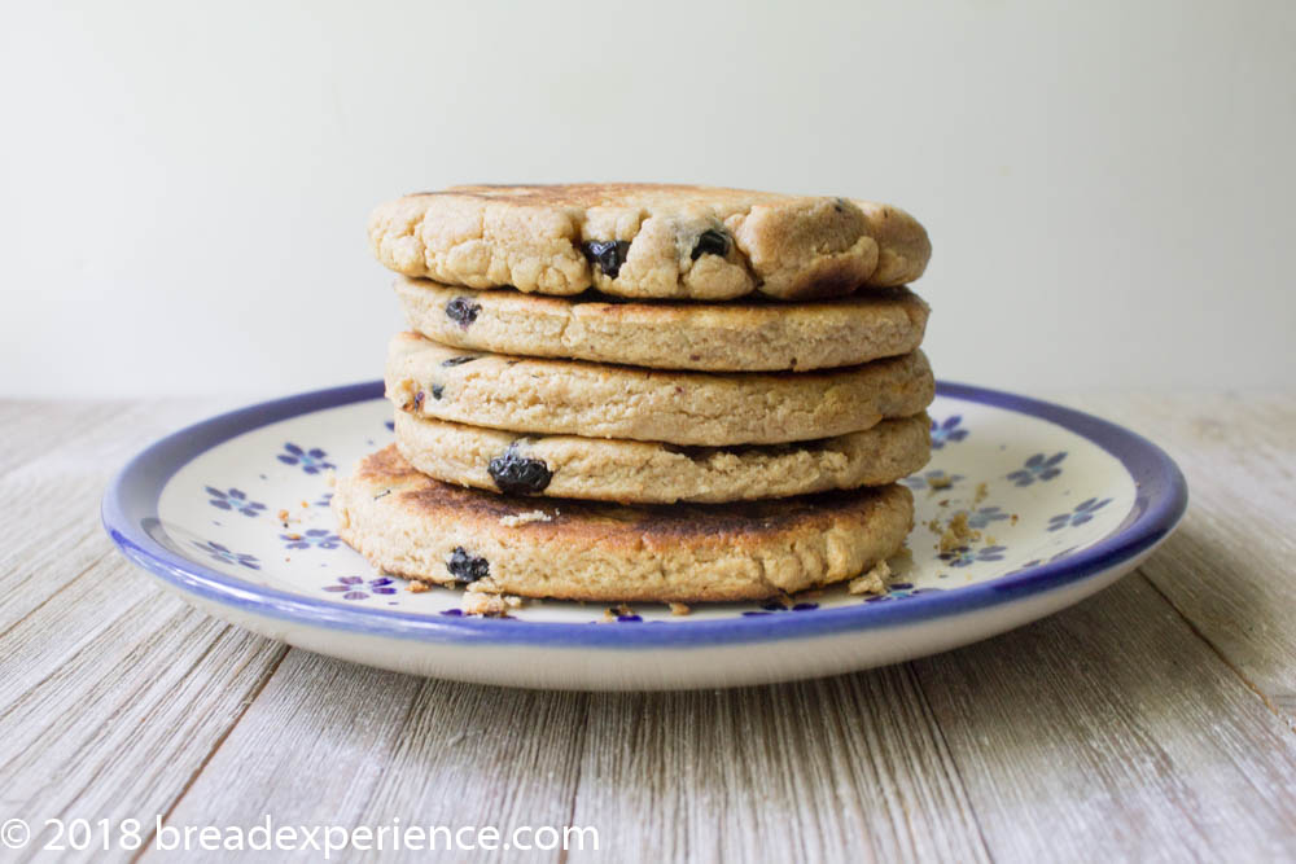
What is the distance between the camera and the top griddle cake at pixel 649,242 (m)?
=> 0.333m
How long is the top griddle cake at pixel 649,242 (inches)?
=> 4.2in
